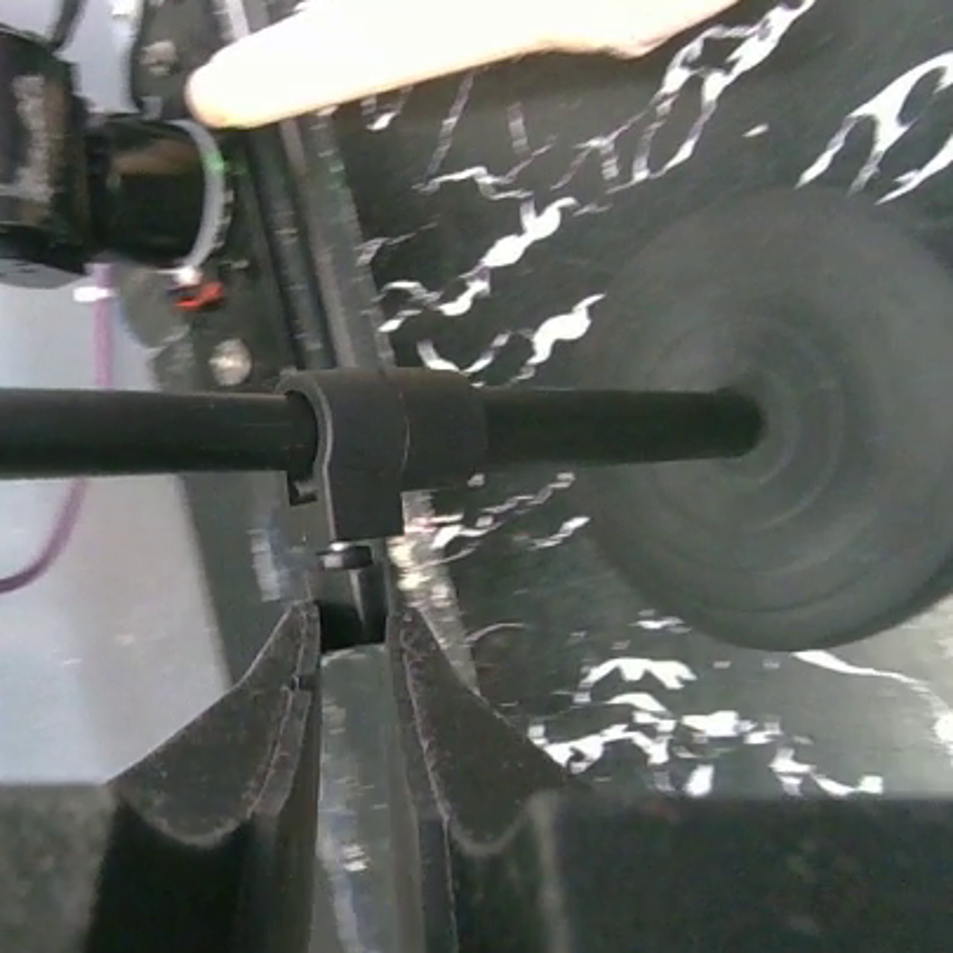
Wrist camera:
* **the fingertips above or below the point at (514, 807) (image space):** above
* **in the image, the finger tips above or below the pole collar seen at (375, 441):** below
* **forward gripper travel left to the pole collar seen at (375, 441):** 2 cm
